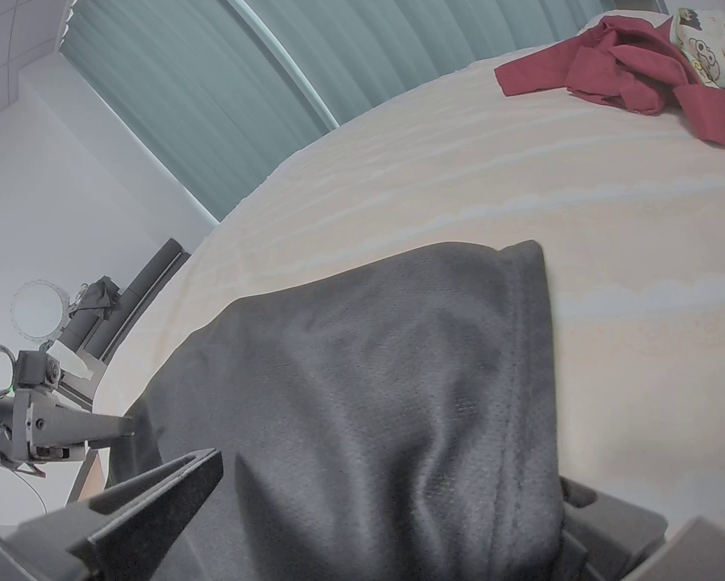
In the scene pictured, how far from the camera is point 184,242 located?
201.4cm

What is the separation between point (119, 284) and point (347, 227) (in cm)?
237.4

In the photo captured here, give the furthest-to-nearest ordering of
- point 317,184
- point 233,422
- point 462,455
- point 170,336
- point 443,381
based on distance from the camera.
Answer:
point 317,184 > point 170,336 > point 233,422 > point 443,381 > point 462,455

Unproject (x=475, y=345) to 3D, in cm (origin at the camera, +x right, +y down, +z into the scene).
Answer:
(4.5, 2.1, 9.7)

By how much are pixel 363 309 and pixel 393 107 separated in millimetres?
822

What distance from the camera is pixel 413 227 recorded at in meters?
0.189

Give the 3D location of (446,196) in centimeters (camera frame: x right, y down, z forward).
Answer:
(6.6, -7.4, 19.7)

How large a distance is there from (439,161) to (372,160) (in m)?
0.150

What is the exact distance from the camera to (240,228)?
0.581 m

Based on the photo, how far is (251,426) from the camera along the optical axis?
124 mm

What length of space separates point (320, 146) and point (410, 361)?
974mm

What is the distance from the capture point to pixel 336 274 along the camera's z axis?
0.653 feet

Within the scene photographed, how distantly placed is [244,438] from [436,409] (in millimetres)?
111

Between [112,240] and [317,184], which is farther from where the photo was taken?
[112,240]

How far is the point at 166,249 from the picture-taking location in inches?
72.43

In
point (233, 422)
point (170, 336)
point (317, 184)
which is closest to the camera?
point (233, 422)

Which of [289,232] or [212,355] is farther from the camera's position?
[289,232]

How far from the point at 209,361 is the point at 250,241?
28.9 centimetres

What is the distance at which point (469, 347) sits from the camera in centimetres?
9.5

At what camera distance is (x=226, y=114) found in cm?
146.2

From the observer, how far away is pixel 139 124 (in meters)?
1.522

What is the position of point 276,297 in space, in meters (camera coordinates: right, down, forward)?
(-0.072, 0.005, 0.208)

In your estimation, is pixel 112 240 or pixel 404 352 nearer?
pixel 404 352
